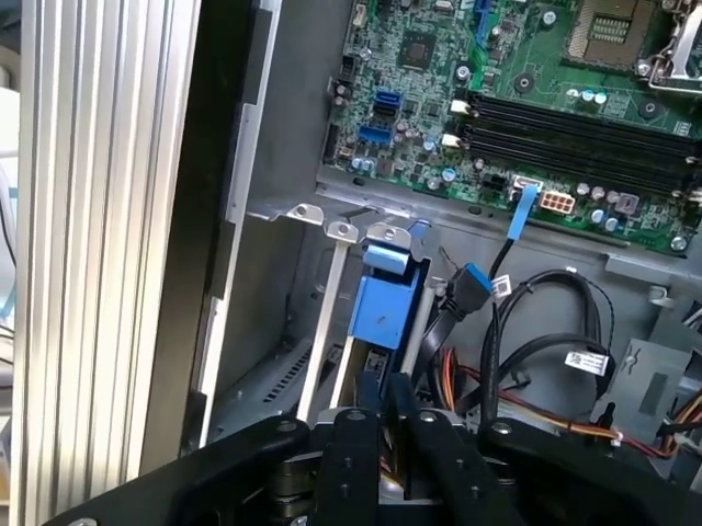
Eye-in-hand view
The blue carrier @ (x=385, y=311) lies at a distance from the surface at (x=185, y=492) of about 10.5 cm.
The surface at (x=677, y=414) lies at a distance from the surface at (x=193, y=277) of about 31.2 cm.
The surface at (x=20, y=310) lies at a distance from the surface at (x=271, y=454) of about 45.7 cm.
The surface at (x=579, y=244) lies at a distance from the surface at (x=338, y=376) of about 20.4 cm.
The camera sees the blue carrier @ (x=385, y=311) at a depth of 17.5 cm.
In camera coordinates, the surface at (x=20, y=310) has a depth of 43.3 cm.
